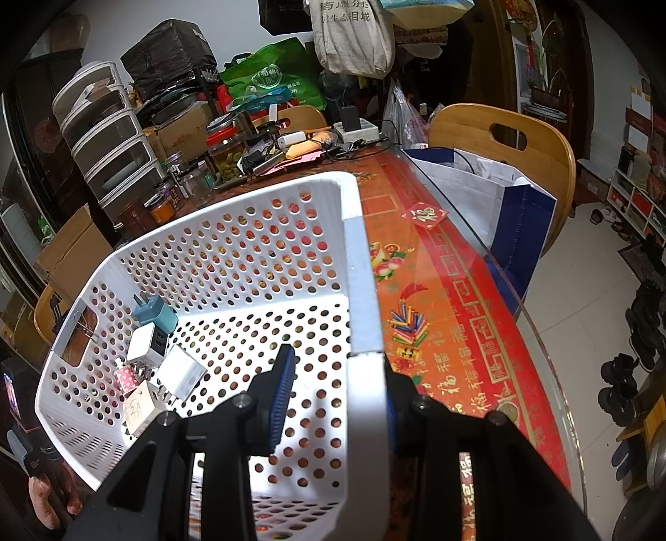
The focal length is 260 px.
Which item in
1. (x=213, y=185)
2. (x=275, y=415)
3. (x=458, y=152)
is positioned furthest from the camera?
(x=213, y=185)

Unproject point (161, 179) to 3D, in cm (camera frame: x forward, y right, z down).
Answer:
(61.7, -52.2, -32.9)

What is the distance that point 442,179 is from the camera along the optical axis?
432mm

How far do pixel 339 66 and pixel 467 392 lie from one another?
87.3 cm

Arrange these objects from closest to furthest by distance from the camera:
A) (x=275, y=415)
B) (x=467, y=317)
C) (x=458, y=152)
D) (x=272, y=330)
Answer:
1. (x=275, y=415)
2. (x=467, y=317)
3. (x=272, y=330)
4. (x=458, y=152)

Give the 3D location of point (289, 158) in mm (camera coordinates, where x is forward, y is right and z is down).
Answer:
(547, -96, -299)

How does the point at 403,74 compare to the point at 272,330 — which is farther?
the point at 403,74

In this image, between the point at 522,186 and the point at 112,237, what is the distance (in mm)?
1141

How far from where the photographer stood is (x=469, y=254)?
26.2 centimetres

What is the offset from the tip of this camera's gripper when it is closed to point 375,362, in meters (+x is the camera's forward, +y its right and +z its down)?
(-0.059, 0.012, -0.014)

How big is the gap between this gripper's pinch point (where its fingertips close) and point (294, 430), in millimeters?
86

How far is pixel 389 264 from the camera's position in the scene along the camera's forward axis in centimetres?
28.0

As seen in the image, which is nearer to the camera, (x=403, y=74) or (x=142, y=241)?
(x=142, y=241)

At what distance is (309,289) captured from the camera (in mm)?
250

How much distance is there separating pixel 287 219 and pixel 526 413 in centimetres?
25.1

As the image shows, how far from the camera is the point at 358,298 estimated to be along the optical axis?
0.088 meters

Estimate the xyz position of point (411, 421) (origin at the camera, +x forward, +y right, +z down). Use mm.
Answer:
(71, 26, 44)

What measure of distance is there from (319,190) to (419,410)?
6.10 inches

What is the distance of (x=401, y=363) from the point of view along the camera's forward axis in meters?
0.201

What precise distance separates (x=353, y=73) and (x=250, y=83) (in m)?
0.525

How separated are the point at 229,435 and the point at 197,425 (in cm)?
1.9

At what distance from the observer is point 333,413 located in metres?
0.171

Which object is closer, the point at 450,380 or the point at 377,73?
the point at 450,380

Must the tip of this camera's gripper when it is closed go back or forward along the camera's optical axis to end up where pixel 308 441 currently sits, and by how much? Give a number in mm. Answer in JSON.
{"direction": "forward", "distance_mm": 31}

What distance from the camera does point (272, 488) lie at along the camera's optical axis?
139mm

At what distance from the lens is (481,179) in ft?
1.229

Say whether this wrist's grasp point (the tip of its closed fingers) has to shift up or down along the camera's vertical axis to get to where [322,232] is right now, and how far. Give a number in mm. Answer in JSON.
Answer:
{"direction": "up", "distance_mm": 79}
